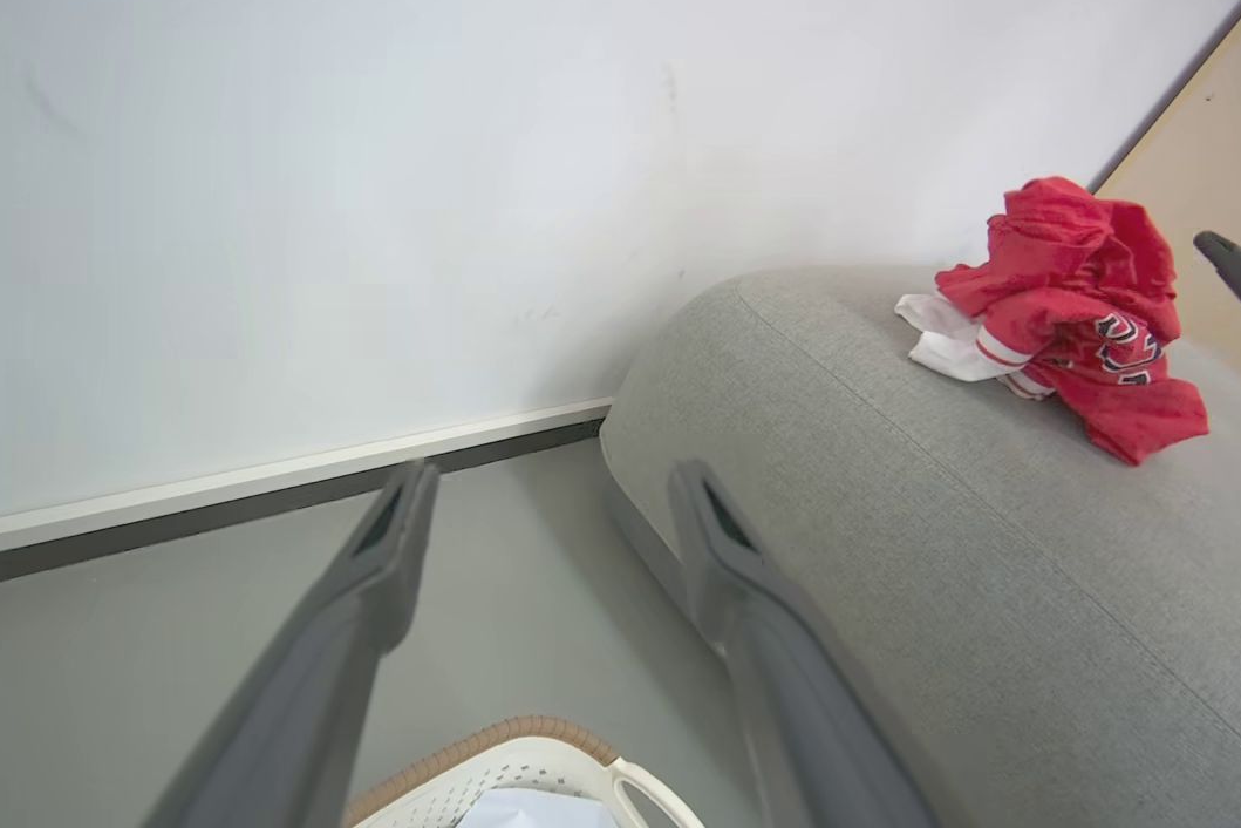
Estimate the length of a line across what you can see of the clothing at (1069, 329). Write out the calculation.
Actual size ≈ 14.4 cm
Endpoints: (1037, 399), (1130, 201)
Size in pixels = √((1130 - 1037)² + (399 - 201)²) = 219 px
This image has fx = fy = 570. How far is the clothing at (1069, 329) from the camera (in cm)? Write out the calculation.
Depth = focal length · actual size / size in pixels = 570 · 14.4 / 219 = 37.5 cm
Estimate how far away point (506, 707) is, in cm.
50.1
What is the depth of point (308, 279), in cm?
42.8
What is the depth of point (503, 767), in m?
0.361
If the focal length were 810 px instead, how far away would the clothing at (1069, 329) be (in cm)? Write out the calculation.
Depth = focal length · actual size / size in pixels = 810 · 14.4 / 219 = 53.3 cm
